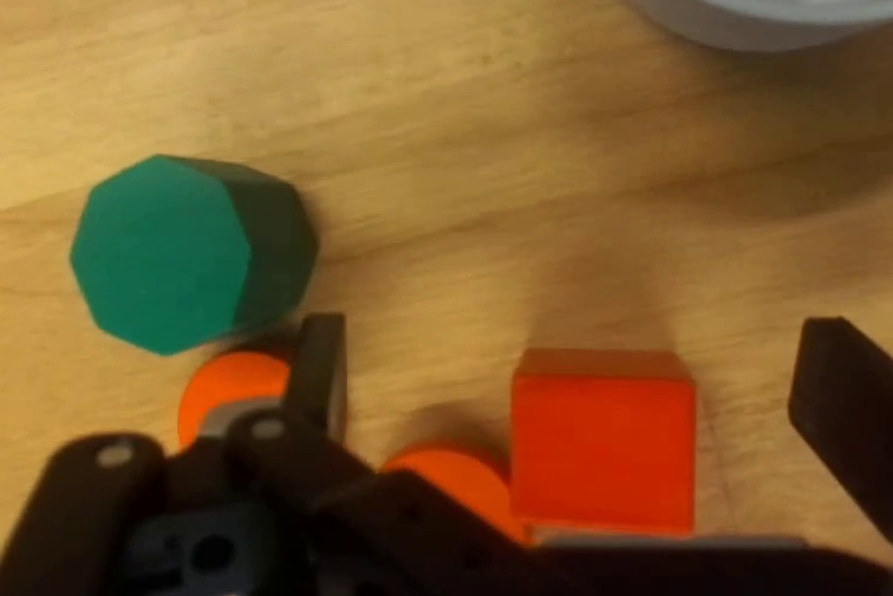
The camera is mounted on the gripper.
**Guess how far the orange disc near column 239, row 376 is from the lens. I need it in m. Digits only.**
0.194

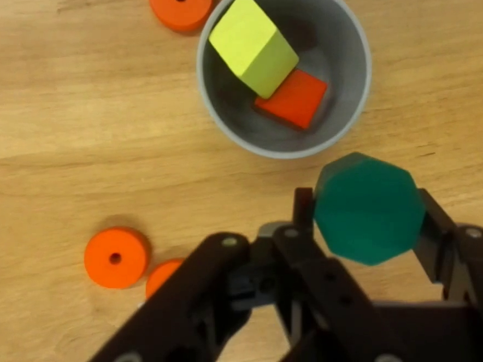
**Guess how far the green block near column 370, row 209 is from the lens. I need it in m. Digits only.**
0.147

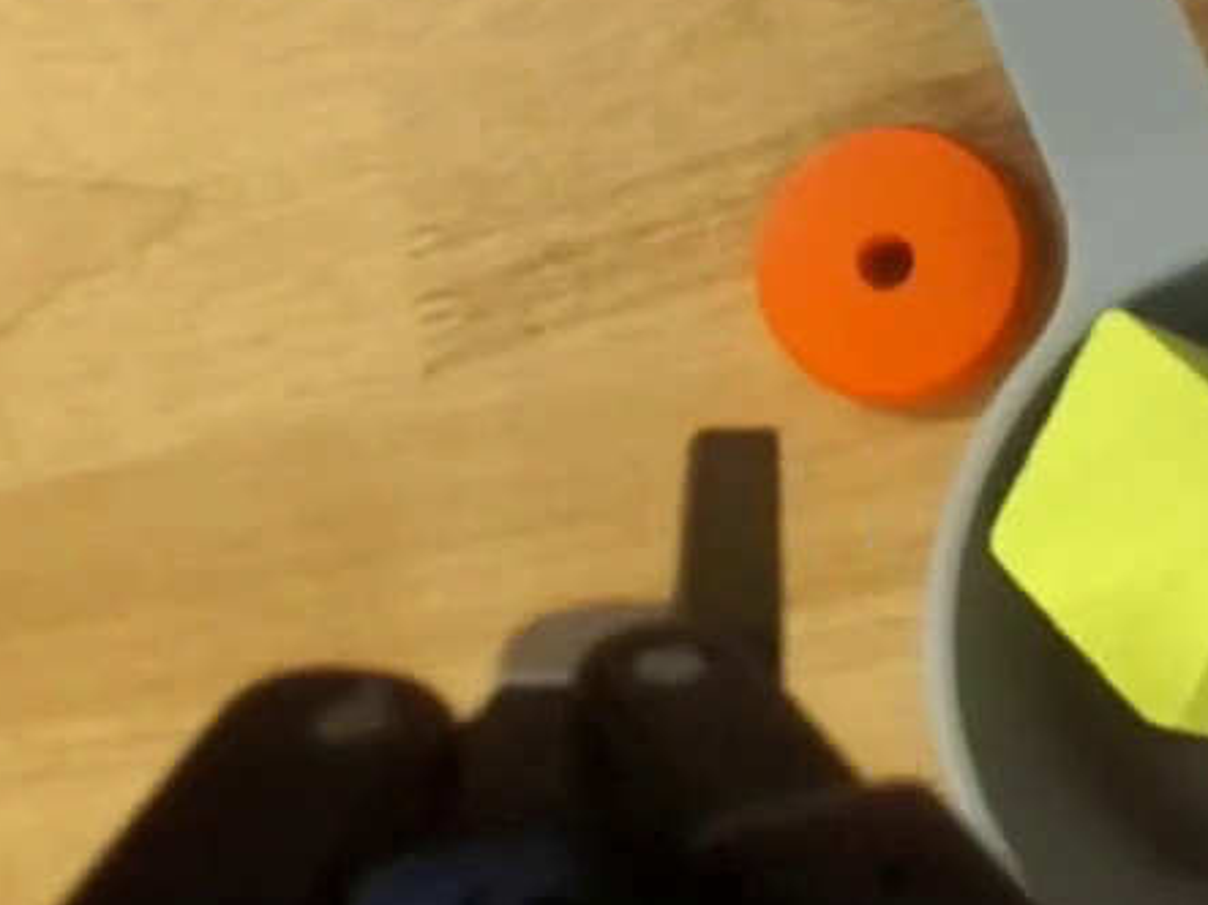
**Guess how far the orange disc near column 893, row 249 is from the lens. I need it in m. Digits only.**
0.265

